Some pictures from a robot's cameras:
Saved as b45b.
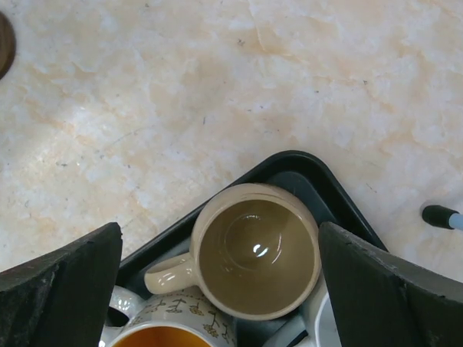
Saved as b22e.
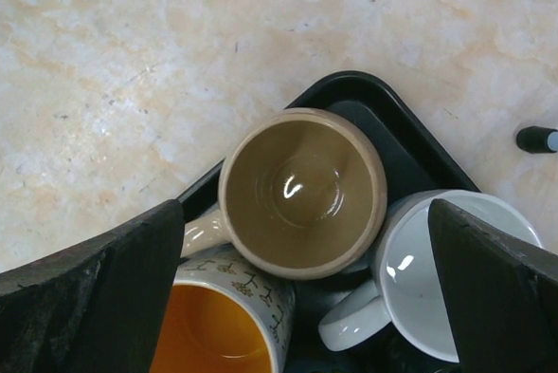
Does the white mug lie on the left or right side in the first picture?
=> Right
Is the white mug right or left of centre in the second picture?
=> Right
